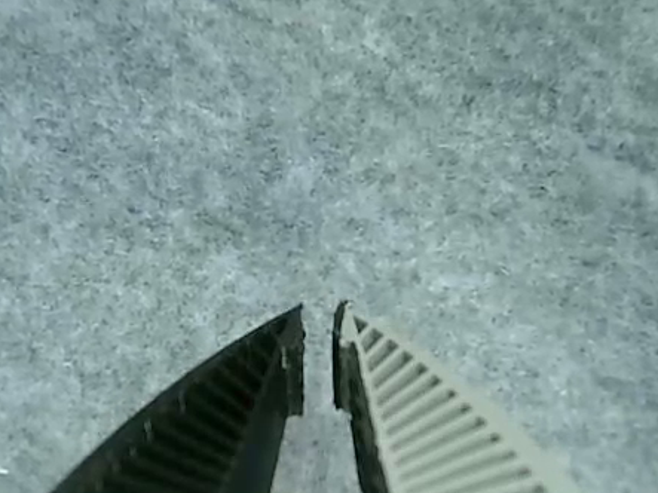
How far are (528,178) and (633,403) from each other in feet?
0.173

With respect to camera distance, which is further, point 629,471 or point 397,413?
point 629,471

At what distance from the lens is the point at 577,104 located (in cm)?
13.7

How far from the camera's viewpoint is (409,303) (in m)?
0.143

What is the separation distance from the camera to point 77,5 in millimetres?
138

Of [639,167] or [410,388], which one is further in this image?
[639,167]

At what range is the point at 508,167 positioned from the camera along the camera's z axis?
139 mm

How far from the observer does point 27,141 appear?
0.142 meters

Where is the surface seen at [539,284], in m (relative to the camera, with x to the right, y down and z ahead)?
(0.044, 0.008, 0.141)

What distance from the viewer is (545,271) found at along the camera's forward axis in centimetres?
14.1

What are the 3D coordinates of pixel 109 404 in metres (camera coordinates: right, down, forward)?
(-0.048, 0.035, 0.148)

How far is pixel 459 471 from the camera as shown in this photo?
8.5 cm

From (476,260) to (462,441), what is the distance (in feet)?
0.188

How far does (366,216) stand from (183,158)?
40 millimetres

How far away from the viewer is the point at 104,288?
145 mm

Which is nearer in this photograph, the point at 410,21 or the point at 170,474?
the point at 170,474

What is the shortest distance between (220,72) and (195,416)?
0.239 feet

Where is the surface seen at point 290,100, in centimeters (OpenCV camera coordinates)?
(-0.8, -3.0, 13.9)

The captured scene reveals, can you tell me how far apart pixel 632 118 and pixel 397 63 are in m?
0.049

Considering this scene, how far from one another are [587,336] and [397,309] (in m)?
0.040

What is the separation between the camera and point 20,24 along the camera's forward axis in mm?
139
